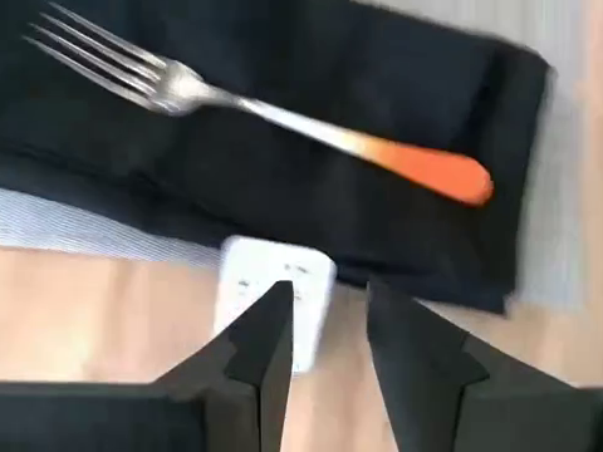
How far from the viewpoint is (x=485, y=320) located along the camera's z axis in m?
0.166

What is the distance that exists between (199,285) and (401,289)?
78mm

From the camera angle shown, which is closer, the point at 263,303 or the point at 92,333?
the point at 263,303

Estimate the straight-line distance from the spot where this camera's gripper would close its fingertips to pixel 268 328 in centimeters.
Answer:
3.6

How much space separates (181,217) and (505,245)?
0.422 ft

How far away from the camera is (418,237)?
0.158 m

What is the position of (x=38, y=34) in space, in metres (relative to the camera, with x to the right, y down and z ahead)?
(-0.102, -0.075, 0.155)

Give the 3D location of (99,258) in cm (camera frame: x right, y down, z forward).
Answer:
(-7.7, 1.2, 15.3)

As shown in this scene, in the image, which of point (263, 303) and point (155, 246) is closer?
point (263, 303)

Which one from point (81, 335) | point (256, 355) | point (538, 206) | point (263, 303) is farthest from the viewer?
point (538, 206)

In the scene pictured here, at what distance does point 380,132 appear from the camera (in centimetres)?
16.6

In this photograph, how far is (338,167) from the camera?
160 mm

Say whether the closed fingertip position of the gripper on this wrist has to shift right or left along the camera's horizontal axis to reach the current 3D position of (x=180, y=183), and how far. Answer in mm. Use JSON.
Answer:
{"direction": "left", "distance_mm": 53}

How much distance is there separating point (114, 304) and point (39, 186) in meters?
0.052

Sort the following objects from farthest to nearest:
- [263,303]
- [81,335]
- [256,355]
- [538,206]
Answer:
[538,206]
[81,335]
[263,303]
[256,355]

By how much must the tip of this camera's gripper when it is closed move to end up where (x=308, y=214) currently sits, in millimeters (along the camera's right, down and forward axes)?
(-5, -25, 45)

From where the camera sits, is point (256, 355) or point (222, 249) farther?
point (222, 249)

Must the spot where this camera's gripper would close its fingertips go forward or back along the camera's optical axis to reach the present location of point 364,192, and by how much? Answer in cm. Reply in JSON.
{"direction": "forward", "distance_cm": 4.9}

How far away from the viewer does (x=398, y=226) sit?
0.158 m

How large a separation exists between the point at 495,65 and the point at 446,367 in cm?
16.0

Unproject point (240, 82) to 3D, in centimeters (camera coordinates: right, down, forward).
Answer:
(-2.4, -5.7, 16.2)

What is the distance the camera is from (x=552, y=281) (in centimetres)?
17.2

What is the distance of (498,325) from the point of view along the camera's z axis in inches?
6.56

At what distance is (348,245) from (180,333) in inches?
2.83

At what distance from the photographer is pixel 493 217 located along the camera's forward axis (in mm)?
167

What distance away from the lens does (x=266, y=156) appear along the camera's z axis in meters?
0.157

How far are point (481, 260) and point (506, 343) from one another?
1.44 inches
